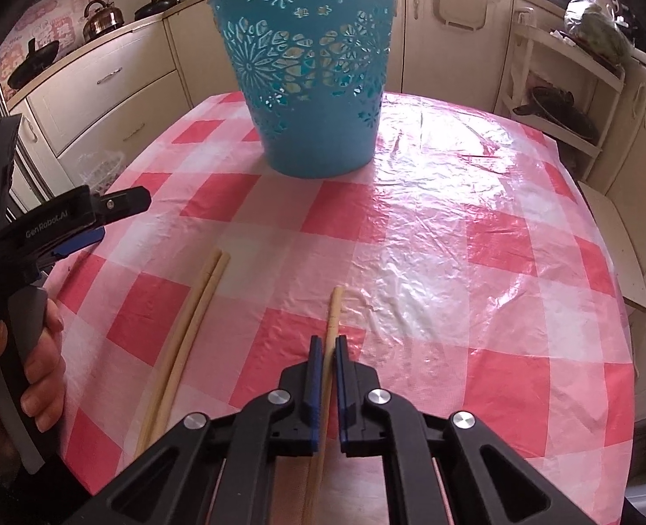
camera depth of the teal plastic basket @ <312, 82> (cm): 14
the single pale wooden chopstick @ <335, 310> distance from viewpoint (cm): 14
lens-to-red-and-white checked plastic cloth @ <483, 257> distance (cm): 15
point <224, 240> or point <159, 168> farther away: point <159, 168>
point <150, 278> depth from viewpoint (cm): 16
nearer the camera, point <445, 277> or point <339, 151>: point <445, 277>
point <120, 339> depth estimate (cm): 14
